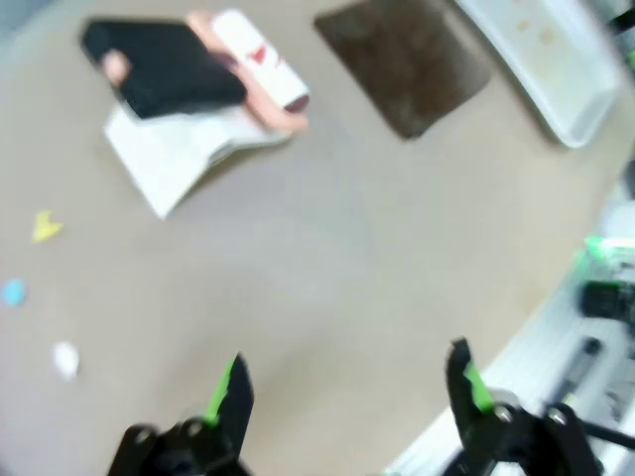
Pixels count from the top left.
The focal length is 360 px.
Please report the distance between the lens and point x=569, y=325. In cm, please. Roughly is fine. 57 centimeters
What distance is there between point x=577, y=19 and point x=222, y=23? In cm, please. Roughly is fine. 67 centimeters
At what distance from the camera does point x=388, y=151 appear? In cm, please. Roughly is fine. 34 centimeters
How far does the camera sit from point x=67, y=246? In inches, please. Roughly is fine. 10 inches
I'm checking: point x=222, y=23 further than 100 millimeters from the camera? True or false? True
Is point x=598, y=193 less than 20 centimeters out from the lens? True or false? False
